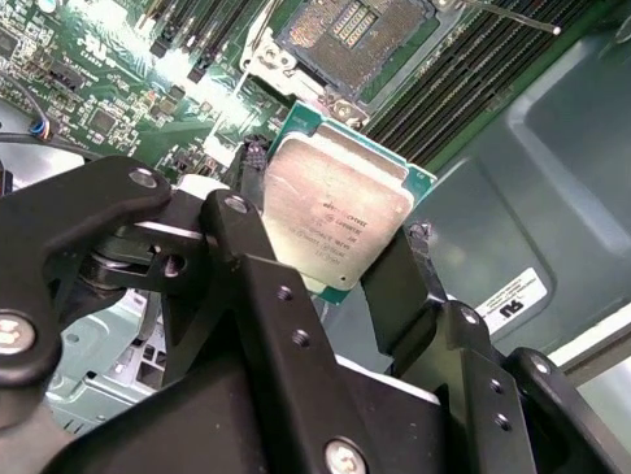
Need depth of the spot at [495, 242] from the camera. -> Maybe 231mm.
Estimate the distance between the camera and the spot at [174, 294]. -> That's 112mm.
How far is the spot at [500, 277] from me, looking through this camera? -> Looks like 217mm.
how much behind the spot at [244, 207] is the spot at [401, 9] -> 125mm farther.
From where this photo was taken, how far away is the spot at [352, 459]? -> It's 66mm away.
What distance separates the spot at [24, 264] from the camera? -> The camera is 71mm from the spot at [24, 264].
